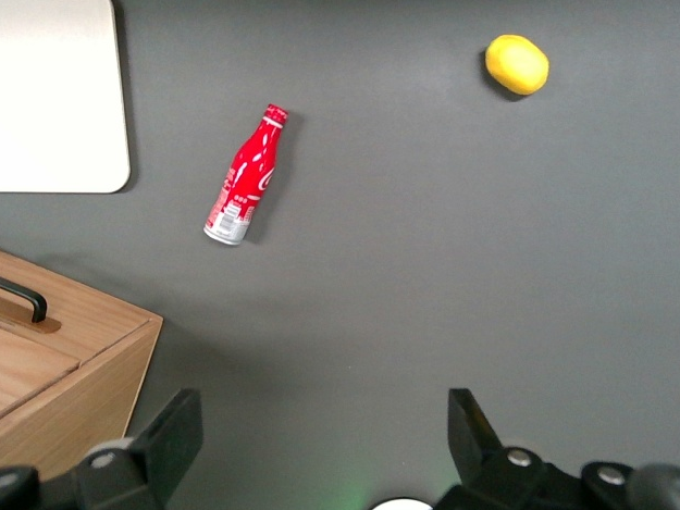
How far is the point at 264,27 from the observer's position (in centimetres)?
54.4

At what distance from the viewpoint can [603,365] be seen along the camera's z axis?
23.92 inches

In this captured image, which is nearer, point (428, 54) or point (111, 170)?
point (428, 54)

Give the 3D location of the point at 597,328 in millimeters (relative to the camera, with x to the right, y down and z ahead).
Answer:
(373, 107, 597)

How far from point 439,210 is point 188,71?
0.387m

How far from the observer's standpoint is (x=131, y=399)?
1.979ft

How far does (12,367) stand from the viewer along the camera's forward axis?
1.203 feet

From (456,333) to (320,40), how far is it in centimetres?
44.5

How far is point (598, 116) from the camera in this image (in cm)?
54.0

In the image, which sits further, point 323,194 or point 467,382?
point 467,382

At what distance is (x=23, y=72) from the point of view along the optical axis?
569 mm

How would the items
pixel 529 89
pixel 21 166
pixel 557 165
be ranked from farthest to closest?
pixel 21 166 → pixel 557 165 → pixel 529 89

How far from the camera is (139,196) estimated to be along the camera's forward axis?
0.596m

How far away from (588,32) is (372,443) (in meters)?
0.648

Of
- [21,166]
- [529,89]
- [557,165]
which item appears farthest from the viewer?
[21,166]

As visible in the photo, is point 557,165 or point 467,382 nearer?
point 557,165

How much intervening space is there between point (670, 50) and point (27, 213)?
35.44 inches

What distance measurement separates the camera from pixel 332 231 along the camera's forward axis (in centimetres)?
59.3

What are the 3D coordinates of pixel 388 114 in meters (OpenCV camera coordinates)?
(0.065, -0.187, 0.557)

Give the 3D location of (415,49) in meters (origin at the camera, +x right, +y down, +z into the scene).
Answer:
(0.097, -0.267, 0.538)

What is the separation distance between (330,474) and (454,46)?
2.149ft

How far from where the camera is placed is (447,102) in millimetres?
549

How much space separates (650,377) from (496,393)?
0.225 metres
